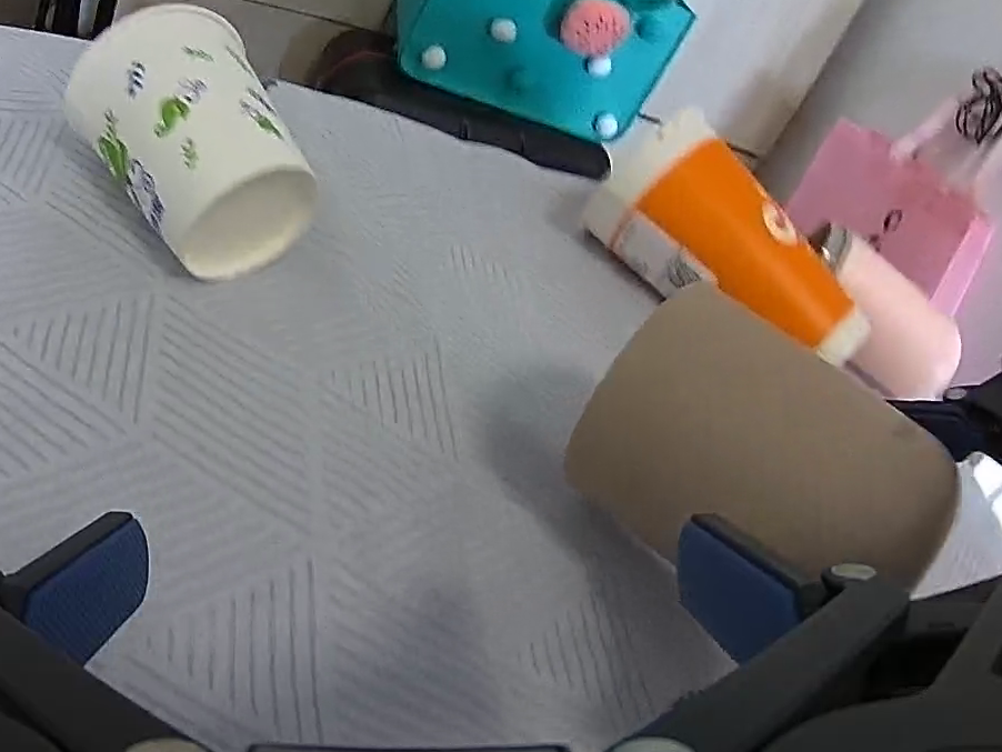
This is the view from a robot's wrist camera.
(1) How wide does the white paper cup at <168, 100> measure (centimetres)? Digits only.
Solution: 5.7
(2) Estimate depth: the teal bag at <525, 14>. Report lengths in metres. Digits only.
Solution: 0.825
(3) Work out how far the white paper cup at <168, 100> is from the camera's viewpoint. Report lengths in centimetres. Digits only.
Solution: 25.6
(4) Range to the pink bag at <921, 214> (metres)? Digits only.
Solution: 0.908
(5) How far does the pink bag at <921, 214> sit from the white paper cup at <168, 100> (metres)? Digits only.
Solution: 0.988
